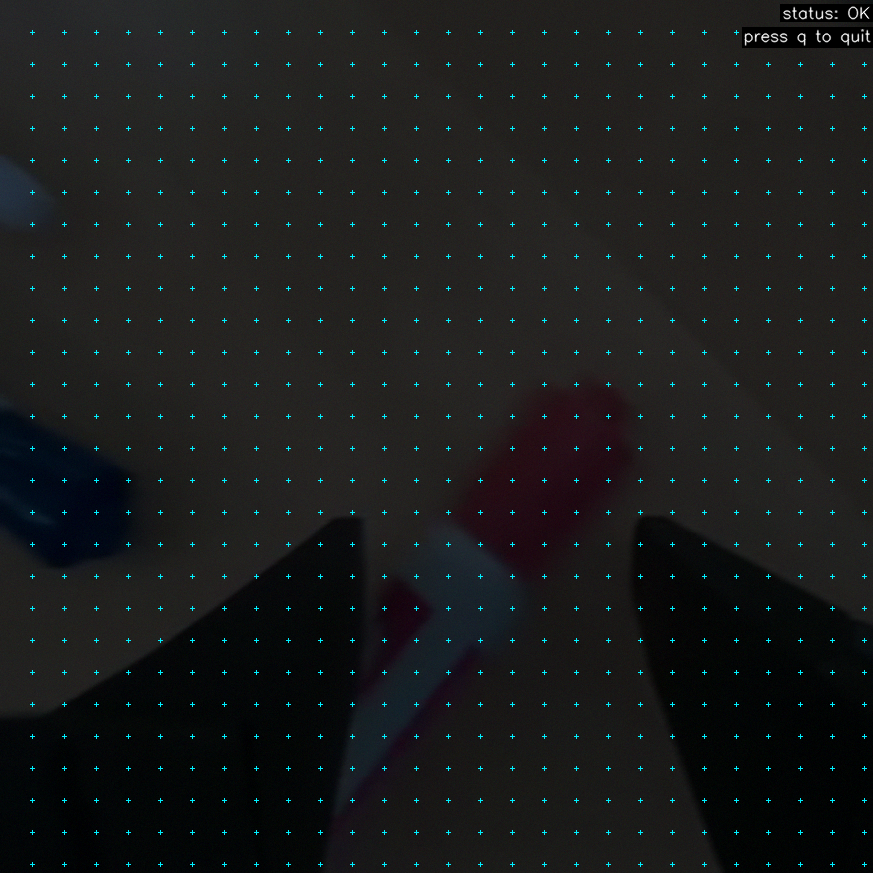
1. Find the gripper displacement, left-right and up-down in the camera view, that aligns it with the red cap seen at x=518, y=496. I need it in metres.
right 0.004 meters and up 0.006 meters
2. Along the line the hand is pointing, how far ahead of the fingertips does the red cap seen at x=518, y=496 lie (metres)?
about 0.012 meters
